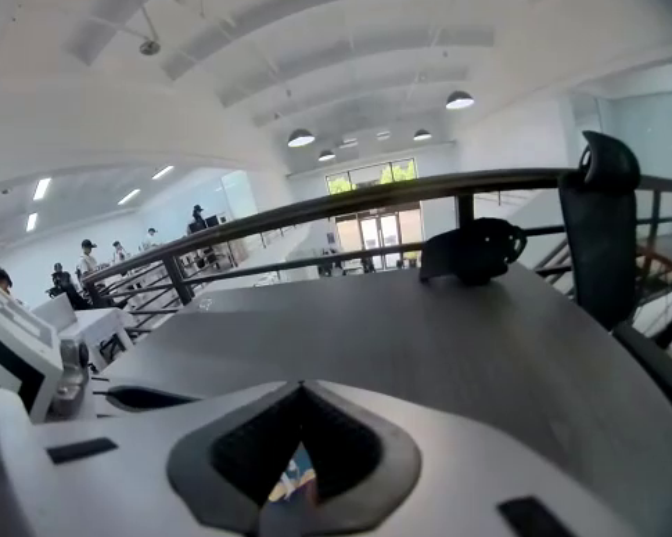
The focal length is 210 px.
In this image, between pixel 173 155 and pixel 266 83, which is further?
pixel 266 83

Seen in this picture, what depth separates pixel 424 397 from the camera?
0.837 feet

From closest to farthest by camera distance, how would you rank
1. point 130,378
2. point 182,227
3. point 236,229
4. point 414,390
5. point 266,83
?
point 414,390 < point 130,378 < point 236,229 < point 266,83 < point 182,227

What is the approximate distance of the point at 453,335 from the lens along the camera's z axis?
1.179 feet

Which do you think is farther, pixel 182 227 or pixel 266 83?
pixel 182 227

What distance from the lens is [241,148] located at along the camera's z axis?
14.322 ft

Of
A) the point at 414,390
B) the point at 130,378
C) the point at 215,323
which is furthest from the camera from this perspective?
the point at 215,323

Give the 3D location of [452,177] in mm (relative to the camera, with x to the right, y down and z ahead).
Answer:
(397, -304, 652)

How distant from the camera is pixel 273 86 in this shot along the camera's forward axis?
3.508 m

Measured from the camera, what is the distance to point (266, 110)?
4.274 m

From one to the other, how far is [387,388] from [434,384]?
0.069 m

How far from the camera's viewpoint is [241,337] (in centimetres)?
46.6

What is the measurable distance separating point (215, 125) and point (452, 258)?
488.4 centimetres

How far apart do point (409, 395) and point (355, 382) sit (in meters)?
0.083

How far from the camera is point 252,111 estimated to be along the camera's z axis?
163.08 inches

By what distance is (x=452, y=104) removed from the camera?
3.252 meters

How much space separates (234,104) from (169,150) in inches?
89.07

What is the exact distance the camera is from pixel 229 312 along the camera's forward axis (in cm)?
60.7

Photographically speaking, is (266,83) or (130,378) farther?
(266,83)

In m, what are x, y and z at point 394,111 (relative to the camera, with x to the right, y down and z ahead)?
(1.751, -4.400, 5.172)

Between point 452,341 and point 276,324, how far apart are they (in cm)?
39.1

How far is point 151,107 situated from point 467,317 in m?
4.147

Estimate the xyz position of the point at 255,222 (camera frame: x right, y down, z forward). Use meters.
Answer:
(-0.312, -0.186, 0.774)
